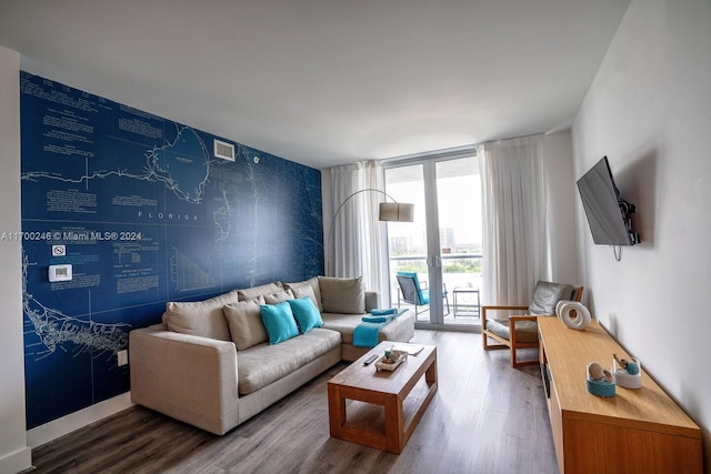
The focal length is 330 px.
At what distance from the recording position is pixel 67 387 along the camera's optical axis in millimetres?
2424

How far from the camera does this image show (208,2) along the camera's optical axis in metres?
1.72

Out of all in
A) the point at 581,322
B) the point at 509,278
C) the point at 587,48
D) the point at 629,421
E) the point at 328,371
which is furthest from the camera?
the point at 509,278

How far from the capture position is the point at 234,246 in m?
3.87

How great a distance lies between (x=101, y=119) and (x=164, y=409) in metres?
2.41

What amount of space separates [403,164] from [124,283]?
12.7 feet

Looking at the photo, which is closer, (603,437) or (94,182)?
(603,437)

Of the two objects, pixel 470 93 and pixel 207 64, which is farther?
pixel 470 93

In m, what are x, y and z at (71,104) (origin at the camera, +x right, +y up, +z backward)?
(-2.20, 1.02, -2.53)

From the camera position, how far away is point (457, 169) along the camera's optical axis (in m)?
4.77

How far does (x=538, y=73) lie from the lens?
102 inches

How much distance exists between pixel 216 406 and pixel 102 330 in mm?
1220

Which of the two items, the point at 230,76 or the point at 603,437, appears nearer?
the point at 603,437

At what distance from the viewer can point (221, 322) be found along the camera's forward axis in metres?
3.05

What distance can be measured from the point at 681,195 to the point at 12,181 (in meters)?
3.69

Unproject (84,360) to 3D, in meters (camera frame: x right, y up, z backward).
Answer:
(-2.09, -0.95, -2.53)

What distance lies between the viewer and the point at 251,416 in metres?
2.50

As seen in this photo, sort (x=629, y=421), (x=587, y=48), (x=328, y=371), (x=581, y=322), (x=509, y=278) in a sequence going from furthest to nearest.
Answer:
(x=509, y=278) → (x=328, y=371) → (x=581, y=322) → (x=587, y=48) → (x=629, y=421)

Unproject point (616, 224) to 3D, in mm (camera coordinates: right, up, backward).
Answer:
(1624, 76, -2037)

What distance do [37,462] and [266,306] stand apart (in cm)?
179

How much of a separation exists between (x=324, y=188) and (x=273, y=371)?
3474 millimetres

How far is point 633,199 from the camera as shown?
201cm

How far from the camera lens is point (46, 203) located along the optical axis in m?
2.36
